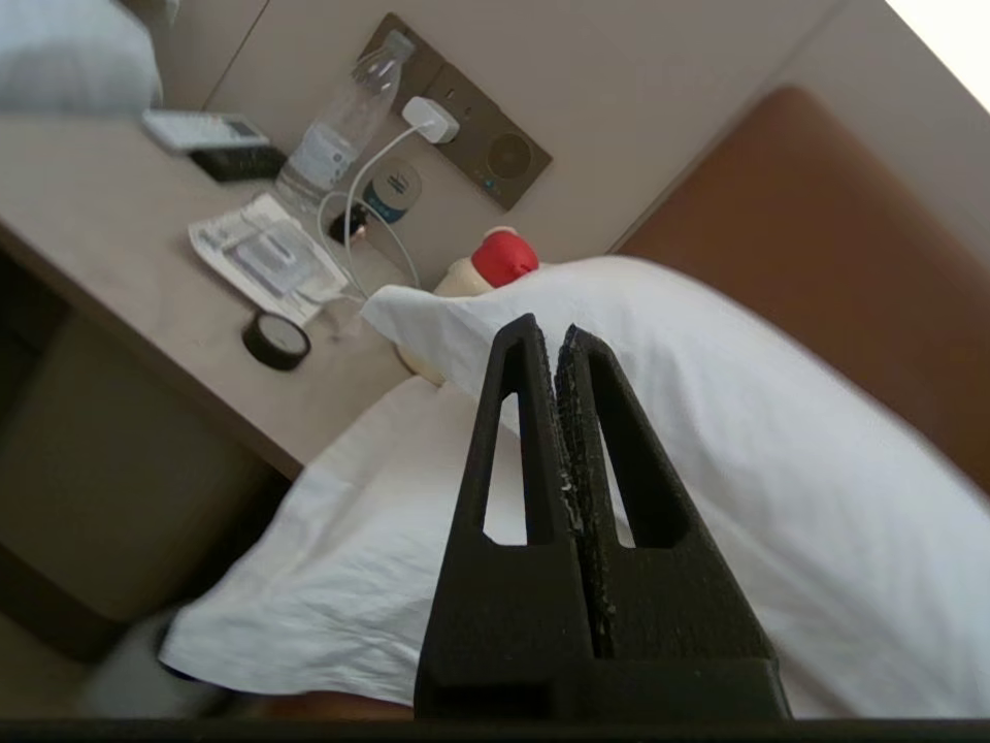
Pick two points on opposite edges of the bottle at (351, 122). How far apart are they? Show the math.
Real size ≈ 6.7 cm
Endpoints: (327, 105), (371, 137)
Size in the image = √((371 - 327)² + (137 - 105)²) = 54 px
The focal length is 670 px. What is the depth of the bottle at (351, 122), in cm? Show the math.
Distance = focal length × real size / size in the image = 670 × 6.7 / 54 = 83.1 cm
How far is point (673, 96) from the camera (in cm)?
83.0
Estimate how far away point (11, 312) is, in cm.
112.5
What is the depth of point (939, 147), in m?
0.804
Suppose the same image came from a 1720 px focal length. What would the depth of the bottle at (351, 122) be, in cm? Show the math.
Distance = focal length × real size / size in the image = 1720 × 6.7 / 54 = 213.4 cm
